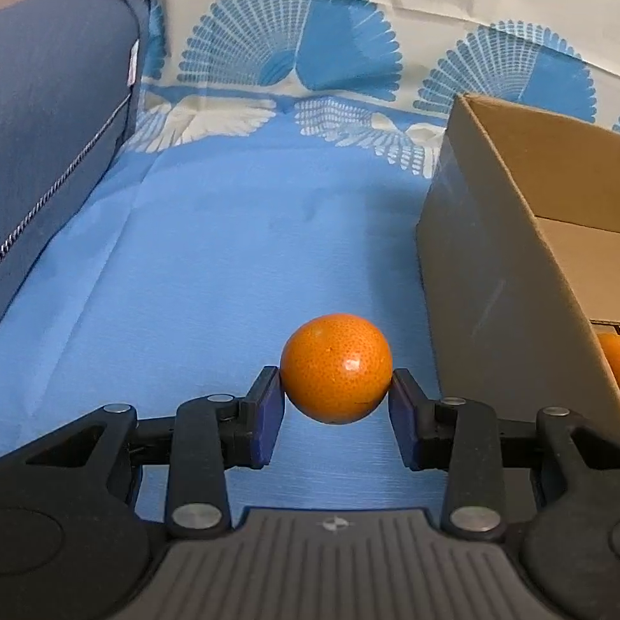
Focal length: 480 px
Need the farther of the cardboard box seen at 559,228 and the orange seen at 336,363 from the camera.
cardboard box

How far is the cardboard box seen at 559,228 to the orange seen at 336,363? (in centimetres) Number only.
35.6

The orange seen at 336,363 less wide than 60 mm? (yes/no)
yes

